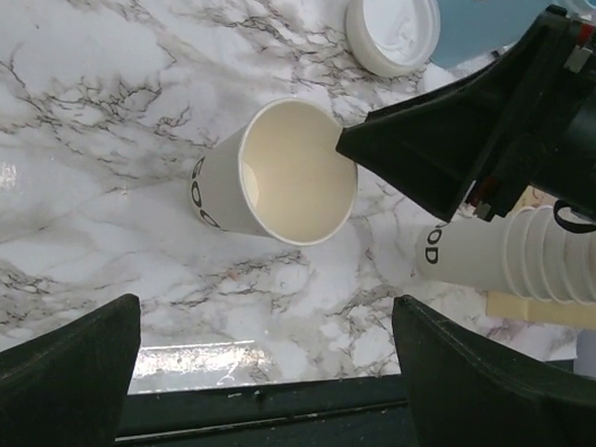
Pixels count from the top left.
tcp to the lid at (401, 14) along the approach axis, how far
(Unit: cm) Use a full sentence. Depth-wise, along the approach, the lid at (401, 14) lies in front of the fingers by 36.8 centimeters.
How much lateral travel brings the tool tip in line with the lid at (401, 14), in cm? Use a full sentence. The lateral shift required before the jaws line up with the lid at (401, 14) is 11.9 centimeters to the right.
